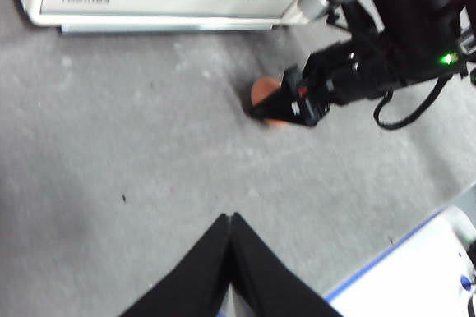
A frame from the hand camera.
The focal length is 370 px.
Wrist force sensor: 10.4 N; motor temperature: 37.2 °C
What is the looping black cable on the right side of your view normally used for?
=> A cable like that is normally used to carry power or signals.
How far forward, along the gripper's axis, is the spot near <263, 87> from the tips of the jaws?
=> 321 mm
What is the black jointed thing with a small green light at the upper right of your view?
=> It is a robot arm with a gripper on its end.
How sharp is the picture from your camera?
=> Soft, grainy and slightly blurry.
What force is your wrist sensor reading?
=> My wrist force sensor is reading 10.4 N.
